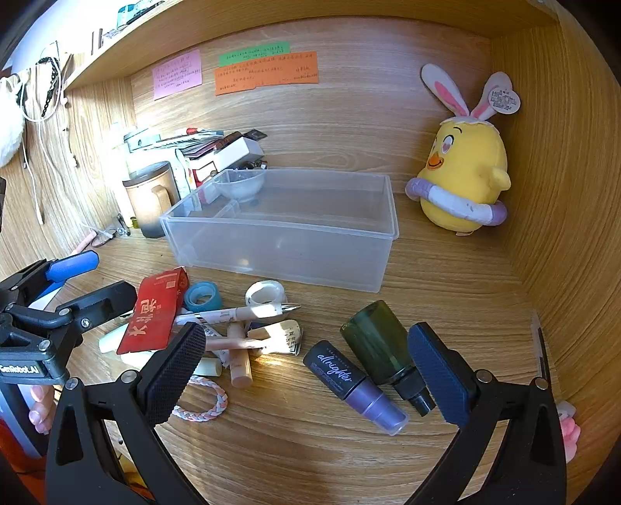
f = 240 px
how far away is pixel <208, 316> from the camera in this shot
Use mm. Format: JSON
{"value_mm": 191}

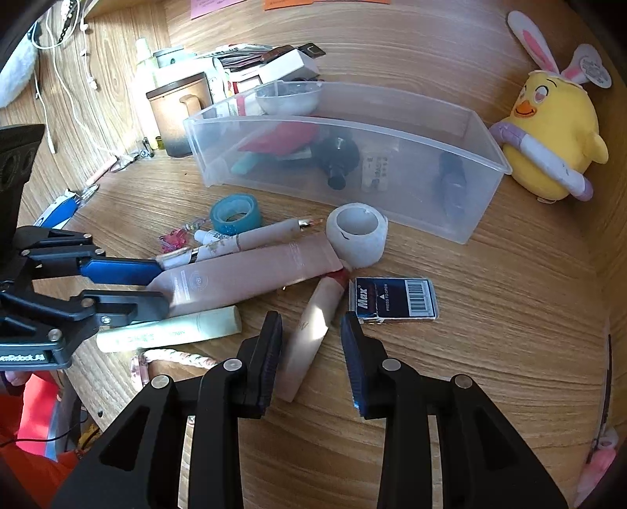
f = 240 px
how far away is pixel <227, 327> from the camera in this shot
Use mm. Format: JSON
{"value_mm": 118}

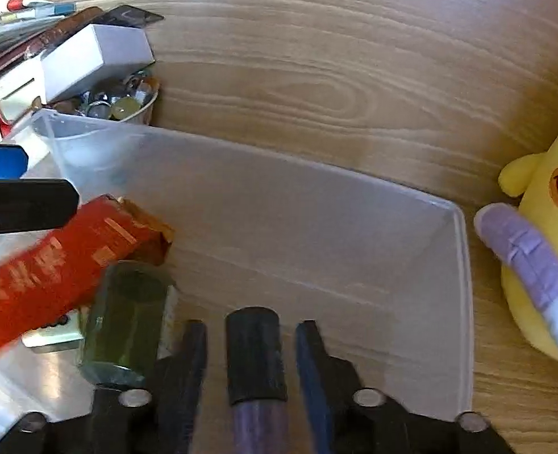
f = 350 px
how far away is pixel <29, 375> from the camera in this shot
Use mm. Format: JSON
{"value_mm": 141}

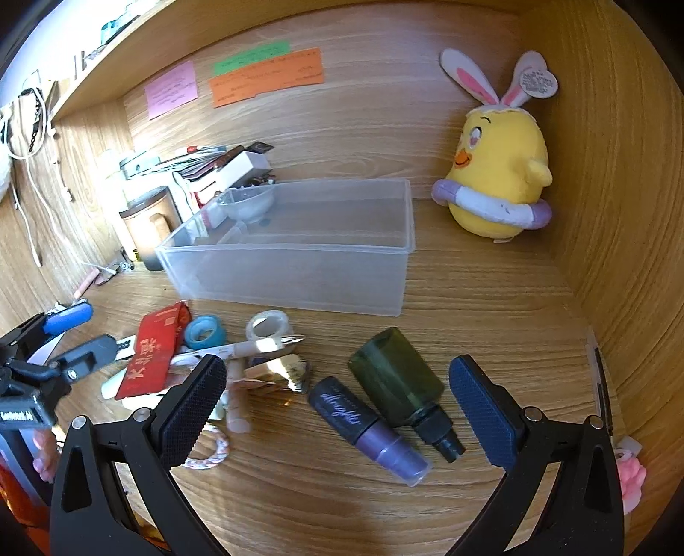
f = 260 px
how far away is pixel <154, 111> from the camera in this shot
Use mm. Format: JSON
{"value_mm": 366}

